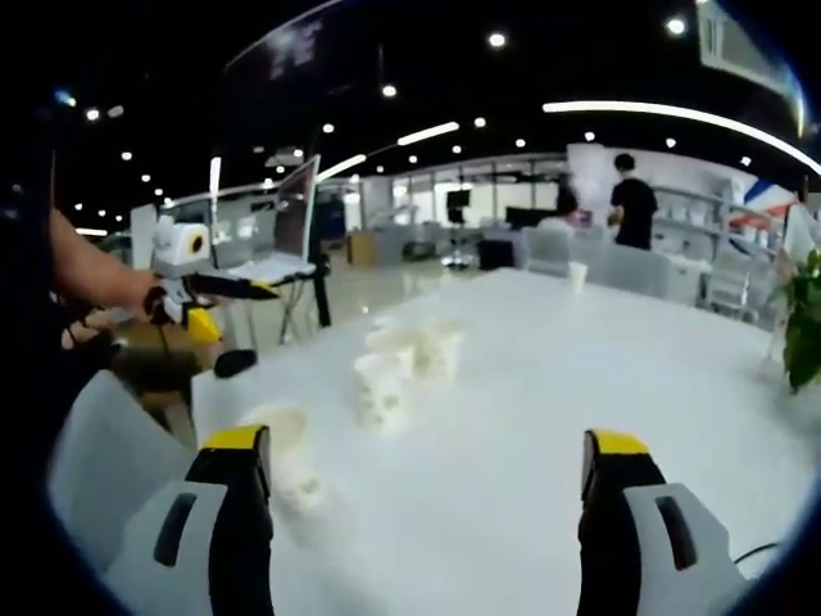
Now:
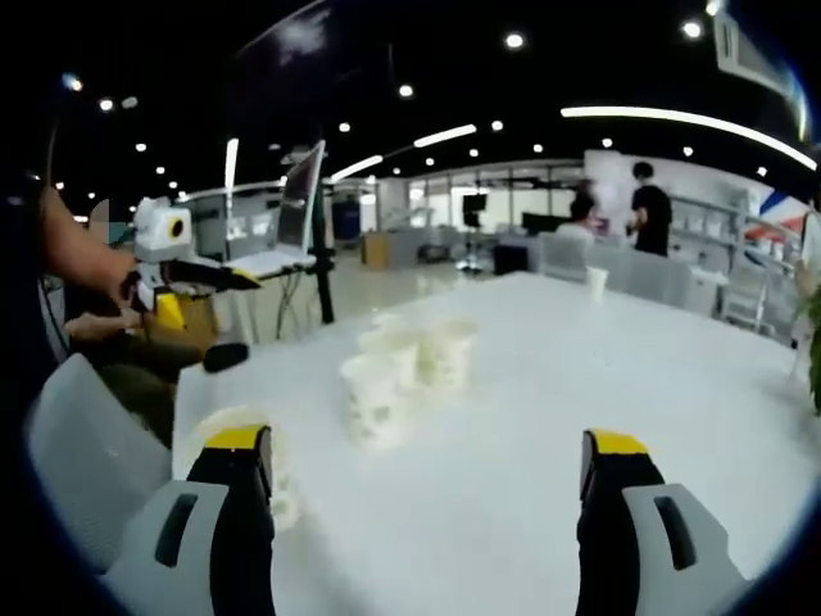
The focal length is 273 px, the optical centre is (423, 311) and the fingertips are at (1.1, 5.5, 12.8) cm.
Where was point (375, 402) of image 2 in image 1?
[385, 392]
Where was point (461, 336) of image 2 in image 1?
[453, 333]
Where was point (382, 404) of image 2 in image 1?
[392, 394]
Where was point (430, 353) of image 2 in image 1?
[426, 349]
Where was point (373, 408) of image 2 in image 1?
[384, 398]
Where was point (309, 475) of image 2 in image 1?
[327, 464]
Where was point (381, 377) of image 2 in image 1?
[389, 371]
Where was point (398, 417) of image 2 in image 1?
[404, 405]
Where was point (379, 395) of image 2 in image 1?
[388, 386]
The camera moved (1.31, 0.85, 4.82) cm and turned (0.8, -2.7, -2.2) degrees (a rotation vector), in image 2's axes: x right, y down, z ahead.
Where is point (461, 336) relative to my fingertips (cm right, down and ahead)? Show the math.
In image 1: (453, 333)
Lens distortion: small
Without the rotation = (453, 333) rotated by (-0.8, 2.7, 2.2) degrees = (465, 338)
Parallax in x = 465 − 461 = 4 px, too small to triangulate
Estimated depth ≈ 31.7 cm
Right of the camera = (x − centre x) × depth ÷ focal length = (461 − 423) × 31.7 ÷ 273 = 4.4 cm
Down from the camera = (y − centre y) × depth ÷ focal length = (336 − 311) × 31.7 ÷ 273 = 2.9 cm
Offset = (right, down, depth) − fingertips = (4.4, 2.9, 31.7) − (1.1, 5.5, 12.8) = (3.3, -2.6, 18.9) cm
Is that point where the fingertips would close? no
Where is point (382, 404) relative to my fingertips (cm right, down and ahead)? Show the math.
In image 1: (392, 394)
Lens distortion: small
Without the rotation = (392, 394) rotated by (-0.8, 2.7, 2.2) degrees = (402, 397)
Parallax in x = 402 − 382 = 20 px
Pixels from centre = 402 − 423 = -21 px
Depth = (focal length × move right − pixels from centre × move ahead) ÷ parallax = (273 × 1.31 − (-21) × 4.82) ÷ 20 = (357.63 − (-101.22)) ÷ 20 = 458.85 ÷ 20 = 22.9 cm
Right of the camera ≈ -3.6 cm
Down from the camera ≈ 8.2 cm
Offset = (right, down, depth) − fingertips = (-3.6, 8.2, 22.9) − (1.1, 5.5, 12.8) = (-4.7, 2.7, 10.1) cm
Is that point where the fingertips would close? no
